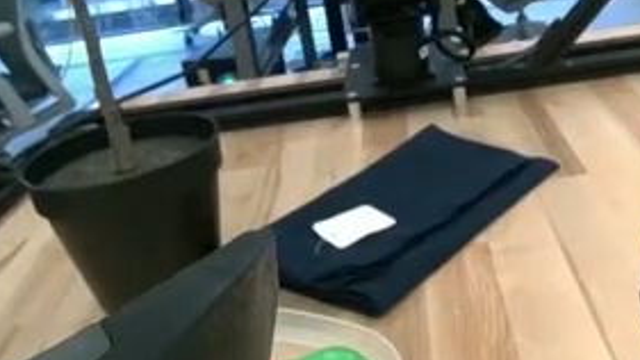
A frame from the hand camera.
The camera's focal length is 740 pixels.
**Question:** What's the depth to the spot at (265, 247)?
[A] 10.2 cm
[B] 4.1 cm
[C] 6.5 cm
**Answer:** [A] 10.2 cm

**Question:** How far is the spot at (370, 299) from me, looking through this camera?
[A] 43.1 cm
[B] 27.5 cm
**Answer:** [A] 43.1 cm

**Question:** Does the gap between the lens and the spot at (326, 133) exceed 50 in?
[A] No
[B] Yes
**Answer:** [A] No

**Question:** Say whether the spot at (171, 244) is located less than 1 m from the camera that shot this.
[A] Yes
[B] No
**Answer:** [A] Yes

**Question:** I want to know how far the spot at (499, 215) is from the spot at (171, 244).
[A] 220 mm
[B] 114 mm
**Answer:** [A] 220 mm

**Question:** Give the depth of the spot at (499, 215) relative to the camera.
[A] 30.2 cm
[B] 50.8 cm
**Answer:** [B] 50.8 cm

